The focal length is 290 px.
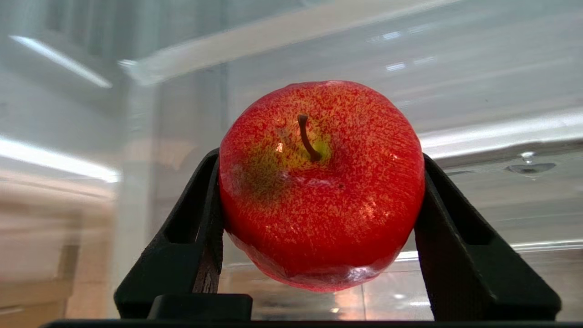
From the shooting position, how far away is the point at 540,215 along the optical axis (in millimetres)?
202

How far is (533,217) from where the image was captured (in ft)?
0.67

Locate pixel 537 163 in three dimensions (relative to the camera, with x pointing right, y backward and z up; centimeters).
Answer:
(17.8, -20.8, -0.1)

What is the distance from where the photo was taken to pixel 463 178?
8.66 inches

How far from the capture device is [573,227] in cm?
19.6

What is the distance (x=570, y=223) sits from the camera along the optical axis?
0.20m

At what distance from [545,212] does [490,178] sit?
4.0 centimetres

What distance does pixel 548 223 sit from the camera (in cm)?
20.0

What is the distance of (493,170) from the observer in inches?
8.46

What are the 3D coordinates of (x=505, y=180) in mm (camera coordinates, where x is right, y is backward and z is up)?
(158, -212, -13)

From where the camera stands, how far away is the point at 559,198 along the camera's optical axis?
20.1 centimetres

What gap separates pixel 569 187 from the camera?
200 millimetres

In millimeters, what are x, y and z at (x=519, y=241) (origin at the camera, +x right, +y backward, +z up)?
(162, -204, -56)
